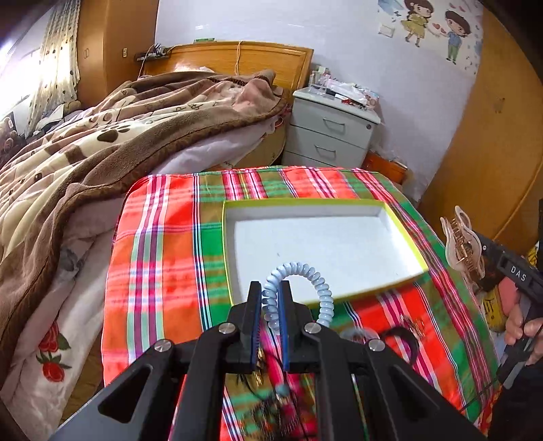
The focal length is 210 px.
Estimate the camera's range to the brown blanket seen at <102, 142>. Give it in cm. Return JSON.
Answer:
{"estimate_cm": 48.3}
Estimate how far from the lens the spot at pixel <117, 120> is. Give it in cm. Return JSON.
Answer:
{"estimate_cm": 63.3}
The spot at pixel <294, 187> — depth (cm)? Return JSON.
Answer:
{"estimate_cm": 36.3}
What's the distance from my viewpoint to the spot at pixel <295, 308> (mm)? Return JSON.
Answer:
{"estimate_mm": 93}
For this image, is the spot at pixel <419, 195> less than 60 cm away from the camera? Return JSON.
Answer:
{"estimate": false}
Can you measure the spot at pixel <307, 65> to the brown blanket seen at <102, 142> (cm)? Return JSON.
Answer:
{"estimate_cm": 113.2}
